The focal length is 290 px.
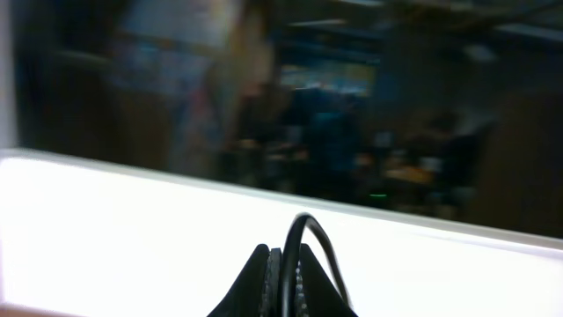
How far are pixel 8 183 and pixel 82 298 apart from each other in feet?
1.01

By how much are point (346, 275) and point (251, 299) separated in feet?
2.05

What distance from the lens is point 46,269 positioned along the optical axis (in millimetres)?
651

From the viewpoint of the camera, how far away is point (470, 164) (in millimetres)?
786

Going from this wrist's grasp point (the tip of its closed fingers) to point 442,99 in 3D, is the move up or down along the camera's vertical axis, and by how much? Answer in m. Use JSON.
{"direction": "up", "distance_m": 0.196}

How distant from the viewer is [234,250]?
2.057 feet

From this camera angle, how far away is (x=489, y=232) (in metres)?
0.62

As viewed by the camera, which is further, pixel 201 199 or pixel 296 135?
pixel 296 135

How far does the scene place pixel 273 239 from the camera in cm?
61.8

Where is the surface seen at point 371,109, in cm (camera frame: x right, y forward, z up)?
(24.2, 78.7, 13.6)

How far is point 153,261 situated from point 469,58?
0.94 meters

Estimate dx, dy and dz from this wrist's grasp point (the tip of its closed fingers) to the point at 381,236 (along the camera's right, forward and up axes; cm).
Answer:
(20.9, 51.2, -13.1)

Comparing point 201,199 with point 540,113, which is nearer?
point 201,199

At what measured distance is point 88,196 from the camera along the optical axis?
62.7 centimetres

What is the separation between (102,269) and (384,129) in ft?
2.57

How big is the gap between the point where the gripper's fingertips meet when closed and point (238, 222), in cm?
54.1

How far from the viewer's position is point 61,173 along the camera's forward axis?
62.6 cm

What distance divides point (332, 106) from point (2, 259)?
2.879 feet

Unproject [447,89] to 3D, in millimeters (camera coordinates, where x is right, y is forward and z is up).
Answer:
(443, 768, 188)

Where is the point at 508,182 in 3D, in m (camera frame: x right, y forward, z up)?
(0.628, 0.789, -0.067)

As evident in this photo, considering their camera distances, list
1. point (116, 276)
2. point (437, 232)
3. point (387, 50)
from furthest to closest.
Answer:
point (387, 50) > point (116, 276) > point (437, 232)

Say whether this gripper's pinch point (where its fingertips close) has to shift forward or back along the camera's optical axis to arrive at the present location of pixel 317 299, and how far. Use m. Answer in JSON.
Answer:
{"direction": "back", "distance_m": 0.034}

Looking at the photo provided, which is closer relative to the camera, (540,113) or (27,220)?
(27,220)

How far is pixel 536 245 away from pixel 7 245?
1.18m

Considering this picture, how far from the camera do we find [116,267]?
0.65 meters

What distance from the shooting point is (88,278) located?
0.65m

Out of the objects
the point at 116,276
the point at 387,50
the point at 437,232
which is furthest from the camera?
the point at 387,50
